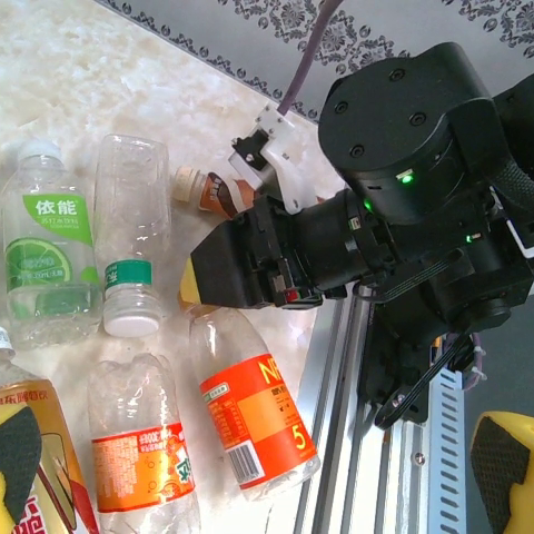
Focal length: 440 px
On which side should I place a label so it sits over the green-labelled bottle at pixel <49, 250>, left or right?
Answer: left
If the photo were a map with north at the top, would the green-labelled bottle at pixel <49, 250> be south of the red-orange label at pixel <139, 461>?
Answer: no
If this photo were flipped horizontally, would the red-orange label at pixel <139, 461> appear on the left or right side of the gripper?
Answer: right
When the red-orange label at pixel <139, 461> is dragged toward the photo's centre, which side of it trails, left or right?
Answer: left
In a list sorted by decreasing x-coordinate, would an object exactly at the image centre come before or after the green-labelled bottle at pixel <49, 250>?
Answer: before
